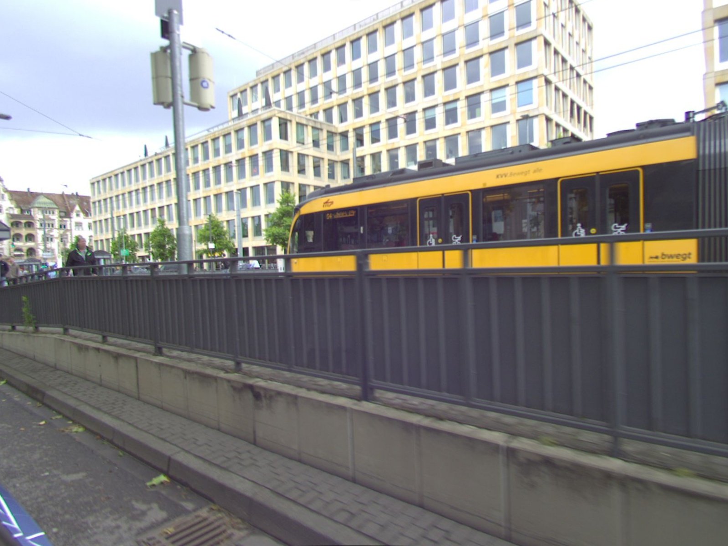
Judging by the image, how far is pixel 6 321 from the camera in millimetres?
8525

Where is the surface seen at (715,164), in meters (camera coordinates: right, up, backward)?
(6.19, 1.86, -8.07)

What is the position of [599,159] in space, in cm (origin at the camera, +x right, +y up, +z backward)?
(470, 219, -910)

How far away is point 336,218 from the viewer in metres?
13.7

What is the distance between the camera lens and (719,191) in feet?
26.2

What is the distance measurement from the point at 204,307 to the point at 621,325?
3.30 metres

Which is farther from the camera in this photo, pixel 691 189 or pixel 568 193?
pixel 568 193

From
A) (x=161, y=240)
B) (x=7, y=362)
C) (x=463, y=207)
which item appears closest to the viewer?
(x=7, y=362)

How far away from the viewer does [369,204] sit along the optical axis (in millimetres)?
12803

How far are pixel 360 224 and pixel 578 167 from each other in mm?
7669

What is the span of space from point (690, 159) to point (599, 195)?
301cm

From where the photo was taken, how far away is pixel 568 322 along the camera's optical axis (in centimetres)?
210

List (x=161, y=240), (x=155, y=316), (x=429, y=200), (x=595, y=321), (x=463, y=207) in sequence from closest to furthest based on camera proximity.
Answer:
(x=595, y=321), (x=155, y=316), (x=429, y=200), (x=463, y=207), (x=161, y=240)

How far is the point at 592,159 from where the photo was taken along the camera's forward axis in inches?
362

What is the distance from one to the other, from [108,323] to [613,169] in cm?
899

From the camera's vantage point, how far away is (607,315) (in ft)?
6.46

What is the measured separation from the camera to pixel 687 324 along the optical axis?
182 centimetres

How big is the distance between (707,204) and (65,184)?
1021 inches

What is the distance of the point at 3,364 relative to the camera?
701cm

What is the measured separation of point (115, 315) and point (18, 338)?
146 inches

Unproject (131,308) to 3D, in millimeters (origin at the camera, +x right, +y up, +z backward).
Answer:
(-2559, -379, -4962)

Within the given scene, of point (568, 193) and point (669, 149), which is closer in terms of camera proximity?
point (669, 149)

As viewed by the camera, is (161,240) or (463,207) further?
(161,240)
